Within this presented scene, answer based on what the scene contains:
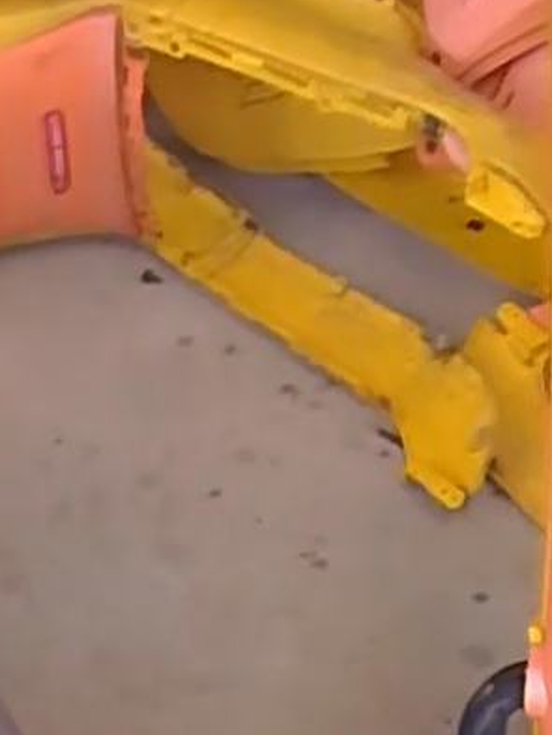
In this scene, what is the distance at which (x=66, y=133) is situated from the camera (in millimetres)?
1147

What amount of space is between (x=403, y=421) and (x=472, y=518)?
0.397ft

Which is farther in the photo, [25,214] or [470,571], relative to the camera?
[25,214]

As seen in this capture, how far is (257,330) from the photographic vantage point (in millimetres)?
1175

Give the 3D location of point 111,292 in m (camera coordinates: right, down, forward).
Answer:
(-0.164, -0.073, 1.199)

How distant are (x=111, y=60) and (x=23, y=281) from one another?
234 mm

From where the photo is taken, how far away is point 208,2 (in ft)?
3.533

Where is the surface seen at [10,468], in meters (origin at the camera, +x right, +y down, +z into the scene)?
(-0.234, 0.089, 1.040)

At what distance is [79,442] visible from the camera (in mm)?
1063

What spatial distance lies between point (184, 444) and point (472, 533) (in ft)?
0.867

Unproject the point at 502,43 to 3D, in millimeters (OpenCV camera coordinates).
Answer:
(189, -268, 1053)

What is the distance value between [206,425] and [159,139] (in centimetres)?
43.3

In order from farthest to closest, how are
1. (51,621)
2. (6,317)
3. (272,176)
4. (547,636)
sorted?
(272,176)
(6,317)
(51,621)
(547,636)

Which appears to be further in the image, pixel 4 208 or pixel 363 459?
pixel 4 208

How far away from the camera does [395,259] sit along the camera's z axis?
4.398 ft

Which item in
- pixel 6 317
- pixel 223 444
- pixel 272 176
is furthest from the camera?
pixel 272 176

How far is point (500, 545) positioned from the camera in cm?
98.1

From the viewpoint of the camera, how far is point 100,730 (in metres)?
0.865

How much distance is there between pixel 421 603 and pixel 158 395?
31.8 cm

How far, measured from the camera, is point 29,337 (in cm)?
114.9

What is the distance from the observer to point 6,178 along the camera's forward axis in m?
1.166

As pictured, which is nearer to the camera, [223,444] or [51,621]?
[51,621]

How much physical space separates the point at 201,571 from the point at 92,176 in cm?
43.3
